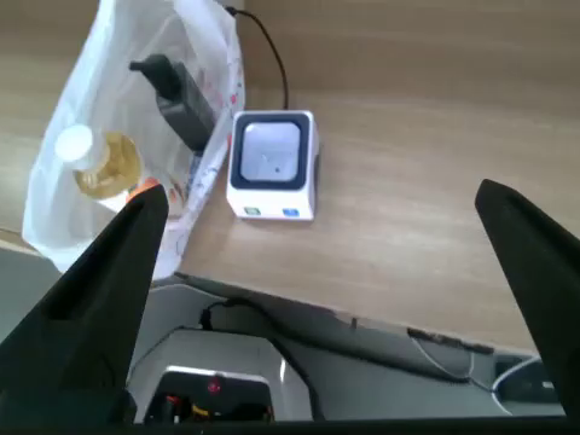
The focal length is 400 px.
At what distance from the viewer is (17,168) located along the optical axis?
561 millimetres

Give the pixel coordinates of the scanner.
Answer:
(271, 163)

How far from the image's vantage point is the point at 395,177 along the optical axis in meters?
0.473

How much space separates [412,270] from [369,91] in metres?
0.238

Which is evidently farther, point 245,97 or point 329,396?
point 329,396

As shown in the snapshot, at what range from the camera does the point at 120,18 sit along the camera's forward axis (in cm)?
43.8

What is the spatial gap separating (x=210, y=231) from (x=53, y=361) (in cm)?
42.3

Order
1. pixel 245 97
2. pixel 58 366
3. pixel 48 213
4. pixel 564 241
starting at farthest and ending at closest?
pixel 245 97 → pixel 48 213 → pixel 564 241 → pixel 58 366

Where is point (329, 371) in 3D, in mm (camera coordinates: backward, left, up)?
(-1095, -109, -426)

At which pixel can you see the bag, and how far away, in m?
(102, 73), 0.425 m

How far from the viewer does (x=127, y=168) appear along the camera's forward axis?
36.9 cm

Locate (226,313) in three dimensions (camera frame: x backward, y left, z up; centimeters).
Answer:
(-119.1, 18.9, -28.8)

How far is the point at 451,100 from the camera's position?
0.493m

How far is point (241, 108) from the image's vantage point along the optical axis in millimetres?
482

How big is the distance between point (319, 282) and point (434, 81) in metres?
0.295

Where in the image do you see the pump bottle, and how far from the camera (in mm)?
(180, 98), 437 mm

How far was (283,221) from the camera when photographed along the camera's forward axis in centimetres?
47.6

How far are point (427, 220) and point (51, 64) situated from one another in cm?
60.9

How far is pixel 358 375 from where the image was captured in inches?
42.35

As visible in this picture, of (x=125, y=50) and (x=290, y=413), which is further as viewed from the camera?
(x=290, y=413)
